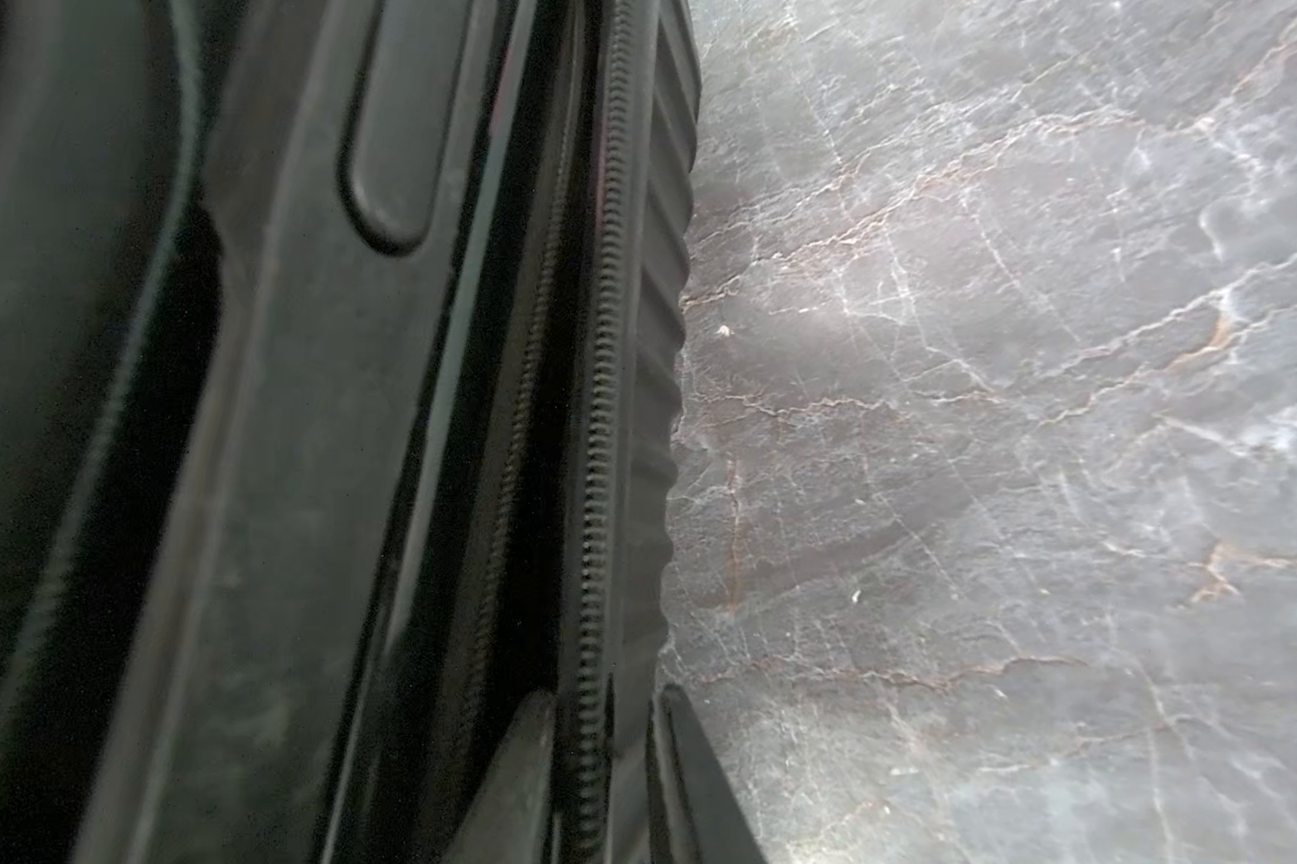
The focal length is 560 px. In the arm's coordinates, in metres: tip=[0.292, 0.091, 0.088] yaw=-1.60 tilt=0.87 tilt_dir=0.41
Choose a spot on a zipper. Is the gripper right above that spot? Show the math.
Zipper: at (600, 452)
Spot straight below the gripper: (611, 738)
Error right in the image: about 0.008 m
Error up in the image: about 0.042 m
Image right, in the arm's axes = (cos(yaw), sin(yaw)) = (cos(-1.60), sin(-1.60)) = (-0.029, -1.000)
Image up, in the arm's axes = (-sin(yaw), cos(yaw)) = (1.000, -0.029)
Move = error right * image right + error up * image up = 0.008 * (-0.029, -1.000) + 0.042 * (1.000, -0.029) = (0.042, -0.009) m
New position = tip + move = (0.292, 0.091) + (0.042, -0.009) = (0.334, 0.082) m
Length of the move = sqrt(0.042^2 + (-0.009)^2) = 0.043 m
Lined up (within 0.02 m)? 0.043 >= 0.02, so no
